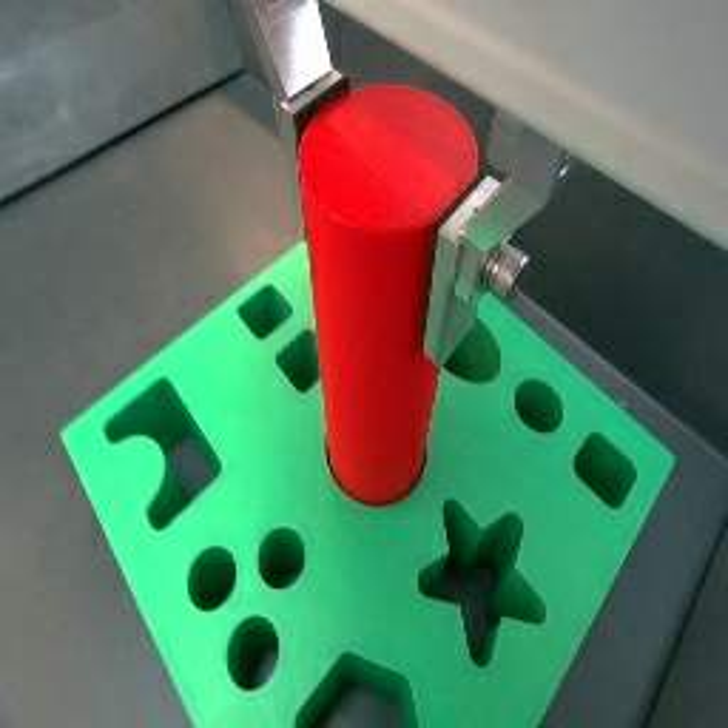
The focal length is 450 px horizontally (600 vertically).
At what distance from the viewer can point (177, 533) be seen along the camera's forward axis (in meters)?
0.21

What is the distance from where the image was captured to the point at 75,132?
0.42m

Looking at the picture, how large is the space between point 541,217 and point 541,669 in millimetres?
224

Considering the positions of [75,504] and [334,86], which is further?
[75,504]

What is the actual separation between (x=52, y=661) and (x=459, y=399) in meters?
0.24

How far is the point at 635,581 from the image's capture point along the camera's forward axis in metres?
0.25

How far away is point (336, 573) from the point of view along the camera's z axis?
0.651ft

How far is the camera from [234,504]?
213 millimetres

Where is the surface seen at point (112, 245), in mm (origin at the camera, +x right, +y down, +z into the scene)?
(-205, -74, 371)

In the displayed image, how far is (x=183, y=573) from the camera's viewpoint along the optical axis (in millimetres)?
198

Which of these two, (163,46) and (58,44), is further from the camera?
(163,46)

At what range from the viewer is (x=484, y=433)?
0.23 meters

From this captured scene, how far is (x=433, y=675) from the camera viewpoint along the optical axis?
0.589ft

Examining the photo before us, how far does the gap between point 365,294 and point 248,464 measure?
123 mm

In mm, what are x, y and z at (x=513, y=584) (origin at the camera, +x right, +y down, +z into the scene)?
(74, 77, 206)

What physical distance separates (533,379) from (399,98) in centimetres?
15.8

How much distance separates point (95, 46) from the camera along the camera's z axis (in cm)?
42.9

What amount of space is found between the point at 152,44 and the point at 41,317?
0.831ft

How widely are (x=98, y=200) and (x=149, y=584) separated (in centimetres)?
30.8

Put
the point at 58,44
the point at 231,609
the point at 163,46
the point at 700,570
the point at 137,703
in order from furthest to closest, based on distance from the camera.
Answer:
the point at 163,46
the point at 58,44
the point at 700,570
the point at 137,703
the point at 231,609

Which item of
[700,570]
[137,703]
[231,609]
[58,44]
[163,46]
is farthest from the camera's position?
[163,46]

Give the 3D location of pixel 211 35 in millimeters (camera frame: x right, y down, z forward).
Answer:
(-158, -270, 482)

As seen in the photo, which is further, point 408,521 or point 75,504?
point 75,504
